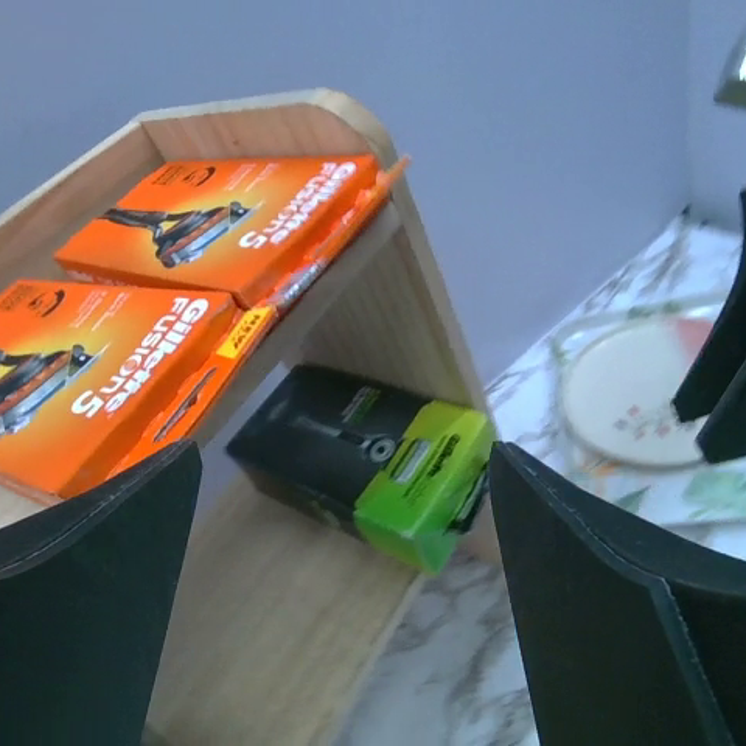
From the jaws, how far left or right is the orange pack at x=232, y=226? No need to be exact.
0.06 meters to the left
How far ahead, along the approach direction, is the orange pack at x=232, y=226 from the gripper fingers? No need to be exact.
0.16 meters
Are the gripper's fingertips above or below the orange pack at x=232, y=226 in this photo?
below
